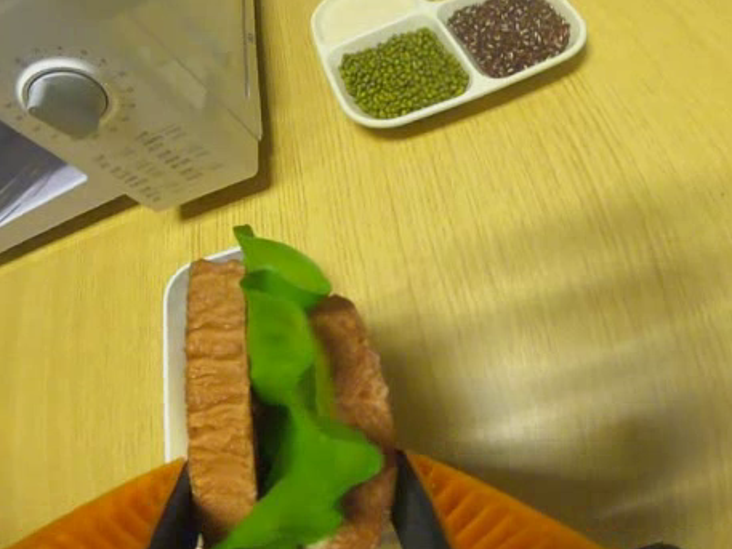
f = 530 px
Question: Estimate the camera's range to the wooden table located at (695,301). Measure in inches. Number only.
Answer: 7.4

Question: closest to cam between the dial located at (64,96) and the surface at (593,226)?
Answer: dial located at (64,96)

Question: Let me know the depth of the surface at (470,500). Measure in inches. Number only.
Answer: 4.6

